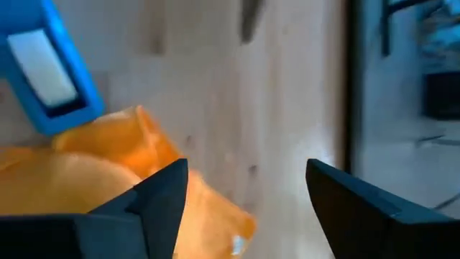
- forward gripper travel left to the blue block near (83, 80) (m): 0.075
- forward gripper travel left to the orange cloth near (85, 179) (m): 0.061
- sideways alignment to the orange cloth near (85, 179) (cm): left: 12.5
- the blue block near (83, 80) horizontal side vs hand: left
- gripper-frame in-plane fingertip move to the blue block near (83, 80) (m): left: 0.119, then up: 0.030
